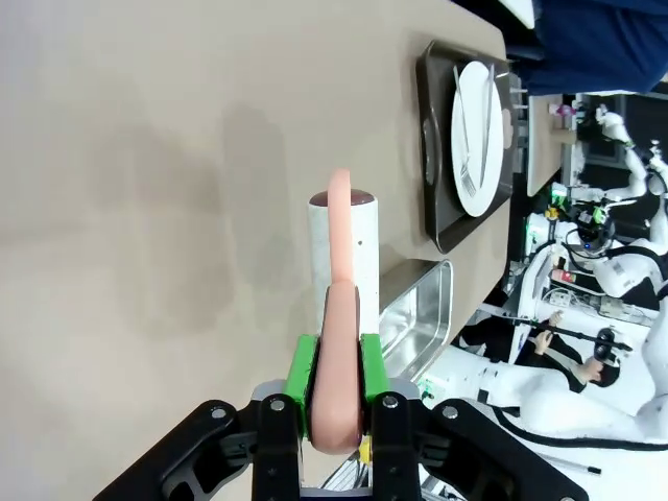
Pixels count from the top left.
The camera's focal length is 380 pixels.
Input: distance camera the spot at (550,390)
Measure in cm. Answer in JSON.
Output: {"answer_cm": 71.7}
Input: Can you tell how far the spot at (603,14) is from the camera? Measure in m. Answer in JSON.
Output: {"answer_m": 0.938}
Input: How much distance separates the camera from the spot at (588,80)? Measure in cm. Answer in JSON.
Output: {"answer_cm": 109.8}
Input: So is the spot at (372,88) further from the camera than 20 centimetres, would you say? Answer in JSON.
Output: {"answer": true}
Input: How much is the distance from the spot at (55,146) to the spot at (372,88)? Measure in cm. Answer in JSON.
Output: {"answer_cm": 30.3}
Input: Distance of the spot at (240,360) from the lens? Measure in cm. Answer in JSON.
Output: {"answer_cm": 29.6}
